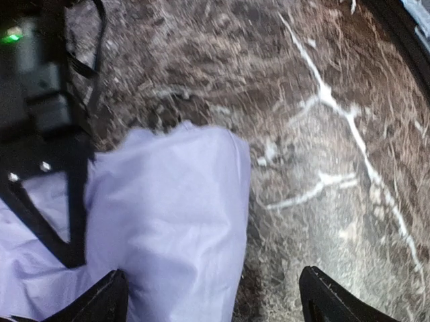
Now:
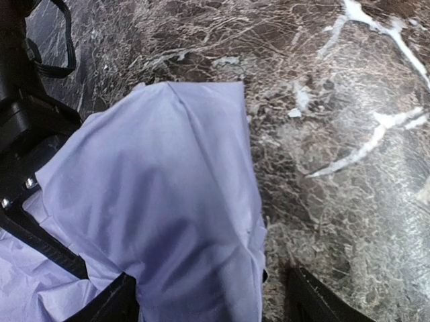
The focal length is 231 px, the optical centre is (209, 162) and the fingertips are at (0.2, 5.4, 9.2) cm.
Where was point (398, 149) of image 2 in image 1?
[331, 200]
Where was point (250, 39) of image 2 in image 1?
[242, 98]
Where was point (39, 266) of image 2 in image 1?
[23, 244]
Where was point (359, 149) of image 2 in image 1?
[302, 195]
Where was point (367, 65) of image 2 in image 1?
[323, 137]
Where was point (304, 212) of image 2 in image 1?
[255, 232]
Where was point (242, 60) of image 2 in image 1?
[233, 113]
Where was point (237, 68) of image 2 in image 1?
[227, 117]
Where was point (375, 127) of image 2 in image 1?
[317, 181]
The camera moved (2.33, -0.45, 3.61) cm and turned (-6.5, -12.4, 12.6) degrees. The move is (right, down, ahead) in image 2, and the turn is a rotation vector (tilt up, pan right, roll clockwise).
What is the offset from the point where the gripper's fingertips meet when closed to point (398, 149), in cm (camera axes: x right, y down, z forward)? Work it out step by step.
Same point in image 1: (331, 200)
Lens distortion: too large to triangulate
Estimated depth ≈ 8.2 cm
Right of the camera ≈ 8.8 cm
Down from the camera ≈ -0.6 cm
From the fingertips = (right, down, depth) - fingertips = (8.8, -0.6, 8.2) - (0.2, 5.4, 9.2) = (8.6, -6.0, -1.0) cm
Between the fingers? no
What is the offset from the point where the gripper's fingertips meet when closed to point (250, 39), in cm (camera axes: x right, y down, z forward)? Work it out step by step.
Same point in image 1: (242, 98)
Lens distortion: too large to triangulate
Estimated depth ≈ 11.7 cm
Right of the camera ≈ 2.3 cm
Down from the camera ≈ -6.9 cm
From the fingertips = (right, down, depth) - fingertips = (2.3, -6.9, 11.7) - (0.2, 5.4, 9.2) = (2.1, -12.3, 2.5) cm
Between the fingers? no
